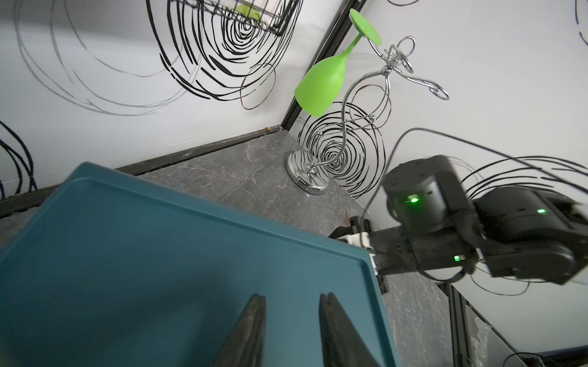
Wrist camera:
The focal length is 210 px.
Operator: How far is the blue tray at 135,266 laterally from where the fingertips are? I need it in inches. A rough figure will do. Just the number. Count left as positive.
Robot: +3
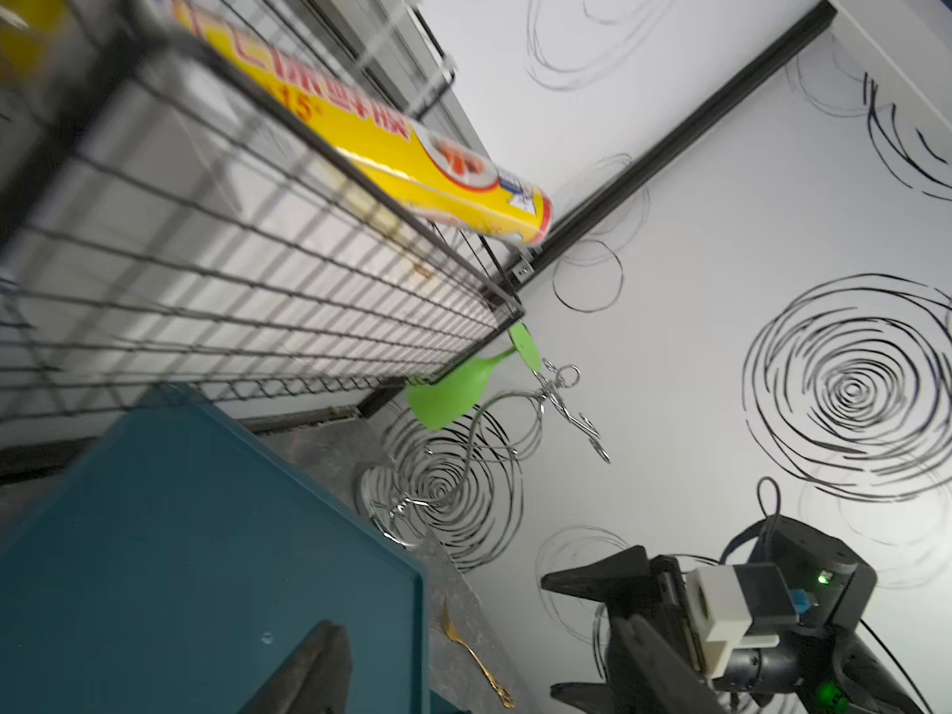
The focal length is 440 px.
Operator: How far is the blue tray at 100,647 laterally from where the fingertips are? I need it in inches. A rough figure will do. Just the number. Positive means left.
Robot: +5
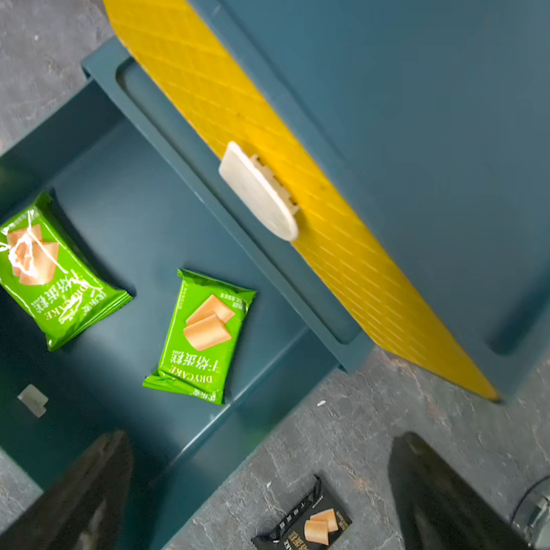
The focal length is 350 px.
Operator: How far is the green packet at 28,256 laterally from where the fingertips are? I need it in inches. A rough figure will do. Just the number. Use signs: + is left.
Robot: +5
